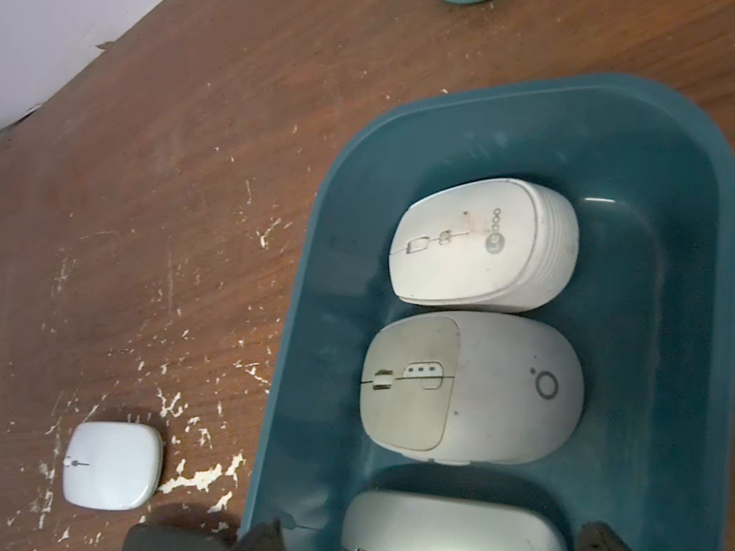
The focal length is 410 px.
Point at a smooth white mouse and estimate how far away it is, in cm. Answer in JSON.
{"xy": [471, 381], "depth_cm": 16.8}
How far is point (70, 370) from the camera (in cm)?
38.0
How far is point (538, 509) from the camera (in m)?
0.183
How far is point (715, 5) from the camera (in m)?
0.194
